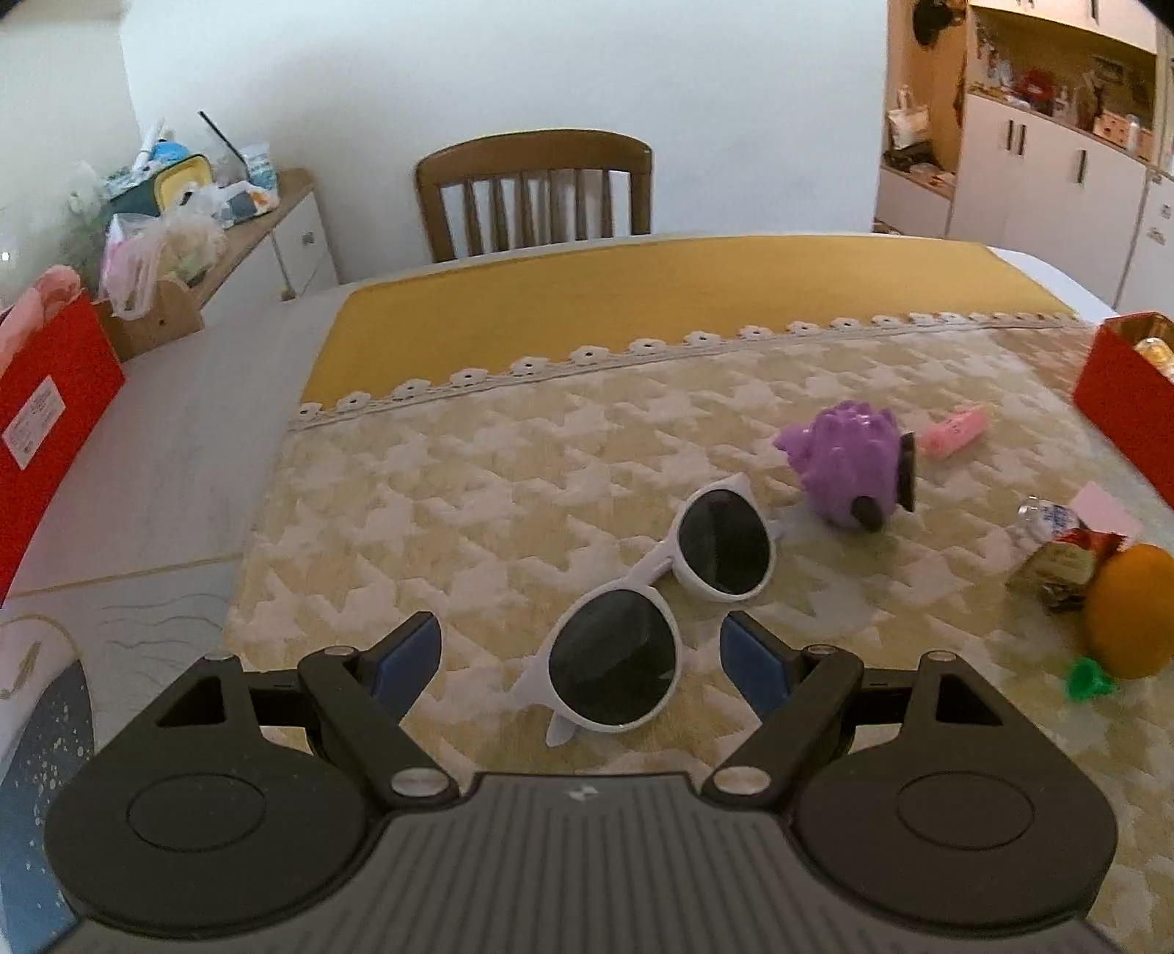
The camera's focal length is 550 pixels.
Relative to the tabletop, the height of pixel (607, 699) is 2.2 cm.
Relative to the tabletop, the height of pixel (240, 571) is 0.0 cm.
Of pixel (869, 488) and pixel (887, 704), pixel (869, 488) is lower.
